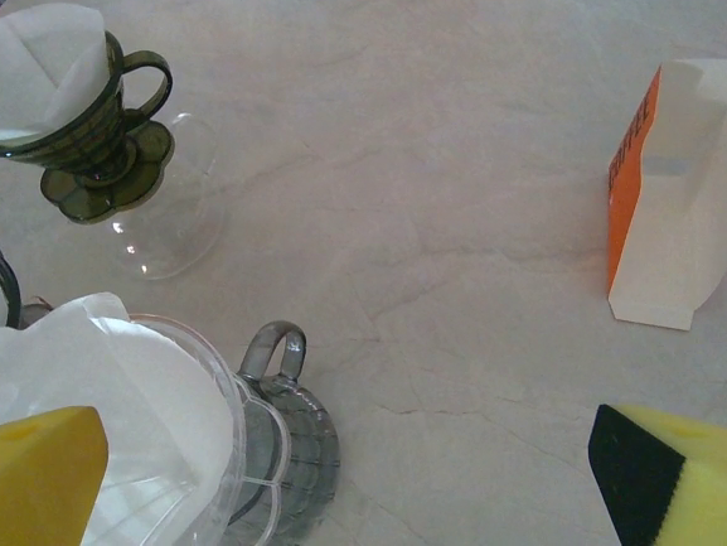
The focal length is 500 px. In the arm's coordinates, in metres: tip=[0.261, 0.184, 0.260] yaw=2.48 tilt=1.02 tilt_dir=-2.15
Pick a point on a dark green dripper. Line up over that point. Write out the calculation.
Dark green dripper: at (101, 130)
Going straight down, the gripper lands at: (405, 514)
Gap right in the image ≈ -0.159 m
Gap up in the image ≈ 0.192 m
Image right, in the arm's axes = (cos(yaw), sin(yaw)) = (cos(2.48), sin(2.48)) = (-0.789, 0.614)
Image up, in the arm's axes = (-sin(yaw), cos(yaw)) = (-0.614, -0.789)
Move = gap right × image right + gap up × image up = -0.159 × (-0.789, 0.614) + 0.192 × (-0.614, -0.789) = (0.008, -0.249) m
Goal = tip + move = (0.261, 0.184) + (0.008, -0.249) = (0.269, -0.065) m
Distance to move = √(0.008² + (-0.249)²) = 0.249 m
Already lined up (within 0.02 m)? 0.249 ≥ 0.02, so no
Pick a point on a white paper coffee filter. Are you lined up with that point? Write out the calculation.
White paper coffee filter: at (132, 382)
Going straight down, the gripper lands at: (405, 514)
Gap right in the image ≈ -0.103 m
Gap up in the image ≈ 0.041 m
Image right, in the arm's axes = (cos(yaw), sin(yaw)) = (cos(2.48), sin(2.48)) = (-0.789, 0.614)
Image up, in the arm's axes = (-sin(yaw), cos(yaw)) = (-0.614, -0.789)
Move = gap right × image right + gap up × image up = -0.103 × (-0.789, 0.614) + 0.041 × (-0.614, -0.789) = (0.056, -0.096) m
Goal = tip + move = (0.261, 0.184) + (0.056, -0.096) = (0.317, 0.088) m
Distance to move = √(0.056² + (-0.096)²) = 0.111 m
Lined up (within 0.02 m)? 0.111 ≥ 0.02, so no
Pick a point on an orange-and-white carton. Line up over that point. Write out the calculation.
Orange-and-white carton: at (681, 199)
Going straight down, the gripper lands at: (405, 514)
Gap right in the image ≈ 0.223 m
Gap up in the image ≈ 0.205 m
Image right, in the arm's axes = (cos(yaw), sin(yaw)) = (cos(2.48), sin(2.48)) = (-0.789, 0.614)
Image up, in the arm's axes = (-sin(yaw), cos(yaw)) = (-0.614, -0.789)
Move = gap right × image right + gap up × image up = 0.223 × (-0.789, 0.614) + 0.205 × (-0.614, -0.789) = (-0.302, -0.025) m
Goal = tip + move = (0.261, 0.184) + (-0.302, -0.025) = (-0.041, 0.159) m
Distance to move = √((-0.302)² + (-0.025)²) = 0.303 m
Already lined up (within 0.02 m)? 0.303 ≥ 0.02, so no
